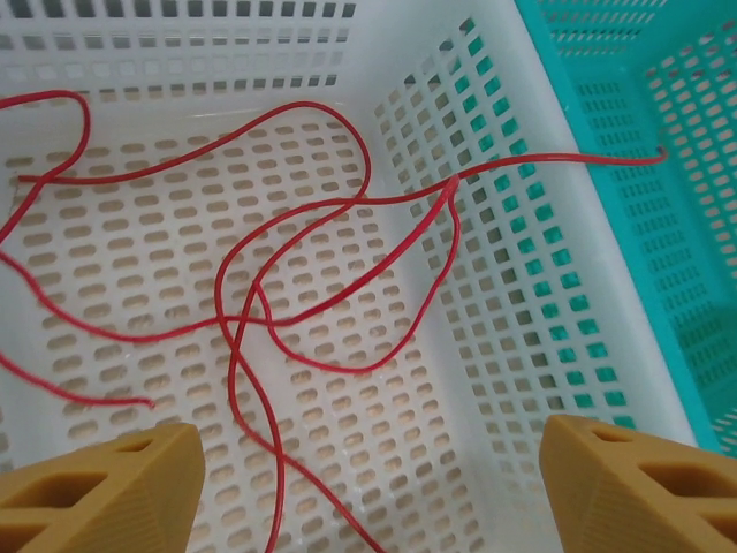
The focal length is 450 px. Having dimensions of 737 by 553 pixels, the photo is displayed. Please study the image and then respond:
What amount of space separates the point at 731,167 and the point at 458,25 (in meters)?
0.28

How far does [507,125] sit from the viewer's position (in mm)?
203

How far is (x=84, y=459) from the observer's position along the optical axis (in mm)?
73

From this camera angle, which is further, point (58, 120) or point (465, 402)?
point (465, 402)

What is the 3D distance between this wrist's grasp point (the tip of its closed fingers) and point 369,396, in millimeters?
145

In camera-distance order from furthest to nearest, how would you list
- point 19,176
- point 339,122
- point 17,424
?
point 339,122 > point 19,176 > point 17,424

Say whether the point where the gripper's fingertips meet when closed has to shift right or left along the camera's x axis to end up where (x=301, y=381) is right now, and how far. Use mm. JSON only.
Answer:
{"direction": "left", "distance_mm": 32}

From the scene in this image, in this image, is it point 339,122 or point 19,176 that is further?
point 339,122

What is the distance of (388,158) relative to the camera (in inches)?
10.19

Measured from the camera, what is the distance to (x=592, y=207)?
0.18 metres

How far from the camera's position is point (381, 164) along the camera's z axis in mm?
262

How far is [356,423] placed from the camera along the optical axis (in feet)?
0.75

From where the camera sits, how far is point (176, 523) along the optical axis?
82mm

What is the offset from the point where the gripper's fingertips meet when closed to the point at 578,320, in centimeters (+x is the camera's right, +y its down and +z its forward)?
(9.1, -1.4, 9.7)

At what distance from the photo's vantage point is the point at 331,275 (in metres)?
0.24

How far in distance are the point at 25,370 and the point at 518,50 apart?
0.804ft

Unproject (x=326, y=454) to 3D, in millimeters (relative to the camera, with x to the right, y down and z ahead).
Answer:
(-18, 89, 220)

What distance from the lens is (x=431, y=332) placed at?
9.89 inches

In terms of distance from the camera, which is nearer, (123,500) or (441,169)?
(123,500)

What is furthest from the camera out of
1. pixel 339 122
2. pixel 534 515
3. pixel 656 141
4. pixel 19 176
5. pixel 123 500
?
pixel 656 141

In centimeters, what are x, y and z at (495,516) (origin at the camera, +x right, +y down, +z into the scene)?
(7.0, 12.9, 23.7)

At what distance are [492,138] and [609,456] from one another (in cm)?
16.9

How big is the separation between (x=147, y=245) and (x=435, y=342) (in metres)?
0.16

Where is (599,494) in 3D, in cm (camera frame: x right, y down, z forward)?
(3.9, 3.6, 7.3)

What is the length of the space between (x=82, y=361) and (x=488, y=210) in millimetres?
196

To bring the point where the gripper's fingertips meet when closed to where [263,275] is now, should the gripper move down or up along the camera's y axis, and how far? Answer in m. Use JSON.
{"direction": "up", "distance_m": 0.033}

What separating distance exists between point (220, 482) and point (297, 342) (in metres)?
0.07
